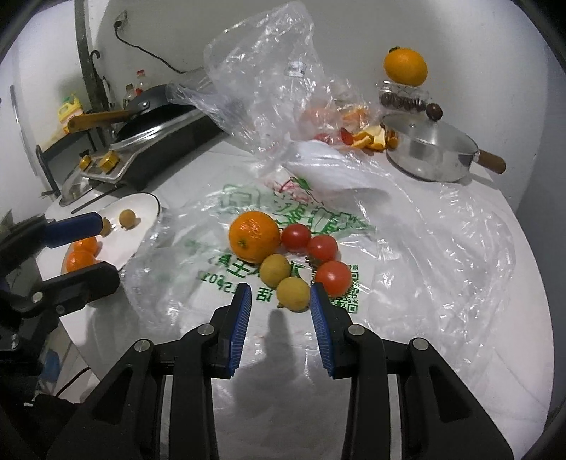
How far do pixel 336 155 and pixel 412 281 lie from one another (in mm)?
129

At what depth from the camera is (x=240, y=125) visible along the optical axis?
1.191 ft

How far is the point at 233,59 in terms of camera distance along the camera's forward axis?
251mm

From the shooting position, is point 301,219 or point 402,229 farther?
point 301,219

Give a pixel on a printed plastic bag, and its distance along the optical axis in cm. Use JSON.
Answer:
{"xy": [247, 201], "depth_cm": 24.1}

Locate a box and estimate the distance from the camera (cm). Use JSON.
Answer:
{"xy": [403, 99], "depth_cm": 34.7}

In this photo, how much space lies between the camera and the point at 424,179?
0.857 feet

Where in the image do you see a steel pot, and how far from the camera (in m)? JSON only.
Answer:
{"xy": [429, 151], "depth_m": 0.227}

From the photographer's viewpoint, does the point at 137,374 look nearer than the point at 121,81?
Yes

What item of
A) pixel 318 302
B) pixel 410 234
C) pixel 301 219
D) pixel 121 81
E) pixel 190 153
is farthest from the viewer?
pixel 121 81

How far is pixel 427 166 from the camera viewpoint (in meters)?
0.242

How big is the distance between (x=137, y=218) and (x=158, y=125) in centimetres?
21.5

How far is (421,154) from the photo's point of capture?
0.787 ft

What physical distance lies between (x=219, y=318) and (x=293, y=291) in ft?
0.240

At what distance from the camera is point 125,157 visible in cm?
28.4

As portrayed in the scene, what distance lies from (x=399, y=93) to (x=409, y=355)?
49.0cm

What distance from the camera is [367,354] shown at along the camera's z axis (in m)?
0.063

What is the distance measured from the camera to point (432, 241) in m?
0.140

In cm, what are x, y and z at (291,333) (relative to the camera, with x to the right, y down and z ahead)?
(0.8, 7.4, 14.6)

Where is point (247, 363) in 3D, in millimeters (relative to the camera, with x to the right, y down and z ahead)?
(-23, 92, 132)
